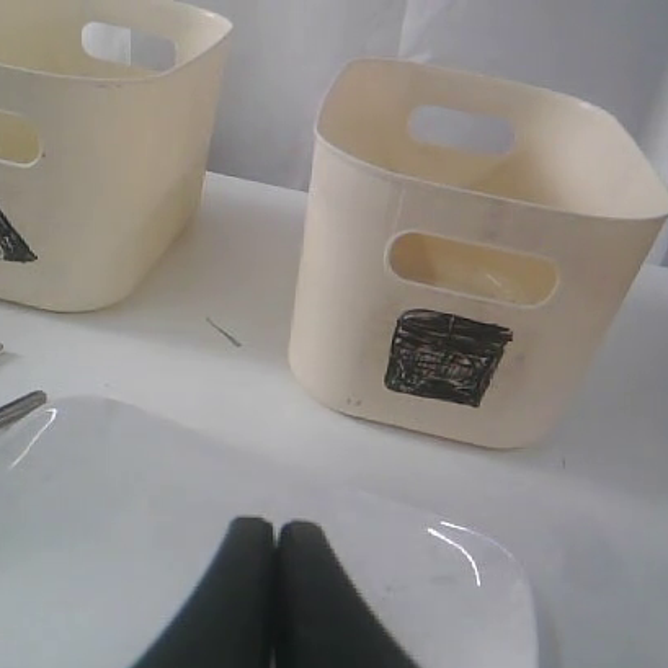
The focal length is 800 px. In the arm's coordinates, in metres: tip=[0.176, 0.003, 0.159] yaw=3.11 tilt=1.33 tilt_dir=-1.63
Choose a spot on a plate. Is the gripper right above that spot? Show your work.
Plate: at (82, 554)
Where the gripper would land: below the picture
Error right in the picture ≈ -0.061 m
Error up in the picture ≈ 0.162 m
Picture right, in the arm's axes = (cos(yaw), sin(yaw)) = (cos(3.11), sin(3.11)) = (-1.000, 0.032)
Picture up, in the arm's axes = (-sin(yaw), cos(yaw)) = (-0.032, -1.000)
Move = error right · picture right + error up · picture up = -0.061 · (-1.000, 0.032) + 0.162 · (-0.032, -1.000) = (0.056, -0.164) m
Goal = tip + move = (0.176, 0.003) + (0.056, -0.164) = (0.232, -0.161) m
Distance to move = √(0.056² + (-0.164)²) = 0.173 m
Lined up (within 0.02 m)? 0.173 ≥ 0.02, so no
